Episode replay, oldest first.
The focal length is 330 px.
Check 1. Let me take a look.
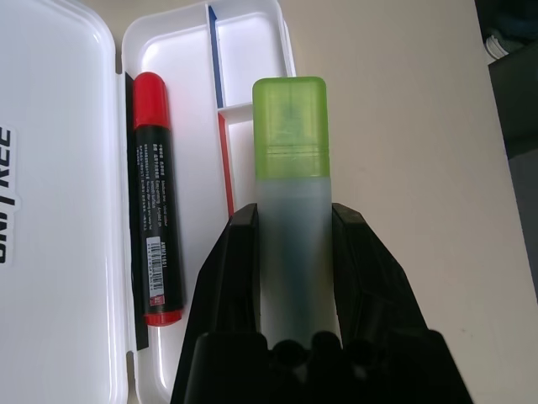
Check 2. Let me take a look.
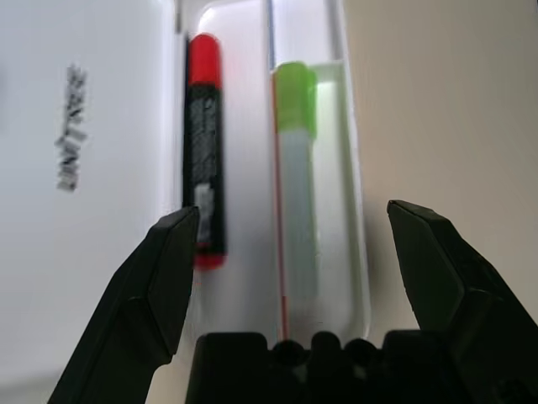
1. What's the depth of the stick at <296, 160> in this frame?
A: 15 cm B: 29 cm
A: 15 cm
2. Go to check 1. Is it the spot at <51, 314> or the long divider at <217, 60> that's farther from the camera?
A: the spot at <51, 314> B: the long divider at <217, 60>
B: the long divider at <217, 60>
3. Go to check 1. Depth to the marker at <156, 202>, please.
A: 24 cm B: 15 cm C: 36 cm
B: 15 cm
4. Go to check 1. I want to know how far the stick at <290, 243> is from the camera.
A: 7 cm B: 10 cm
B: 10 cm
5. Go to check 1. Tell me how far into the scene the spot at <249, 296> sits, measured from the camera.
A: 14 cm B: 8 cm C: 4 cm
B: 8 cm
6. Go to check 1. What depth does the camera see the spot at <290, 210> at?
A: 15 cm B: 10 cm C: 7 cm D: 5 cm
B: 10 cm
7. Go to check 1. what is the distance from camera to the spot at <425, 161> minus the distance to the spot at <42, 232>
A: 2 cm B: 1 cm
A: 2 cm
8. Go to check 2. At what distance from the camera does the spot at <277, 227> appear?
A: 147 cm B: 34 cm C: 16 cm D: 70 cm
C: 16 cm
